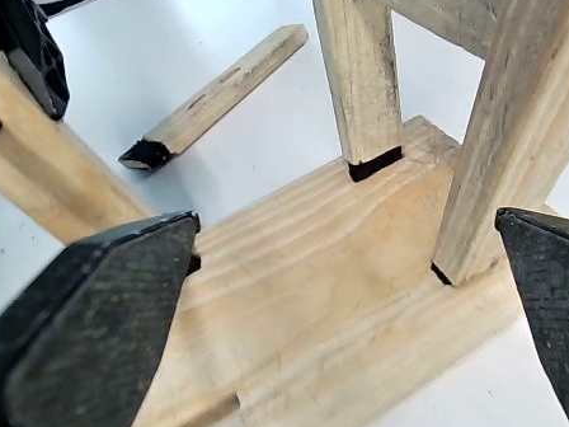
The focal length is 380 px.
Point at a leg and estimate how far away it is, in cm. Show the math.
Pixel: (352, 23)
Edges: (320, 35), (388, 22)
Span in pixels = √((388 − 320)² + (35 − 22)²) = 69 px
True span ≈ 3.6 cm
Distance from the camera = focal length × true span / span in pixels = 380 × 3.6 / 69 = 19.8 cm
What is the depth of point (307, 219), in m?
0.257
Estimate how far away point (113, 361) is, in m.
0.065
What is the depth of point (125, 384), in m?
0.068
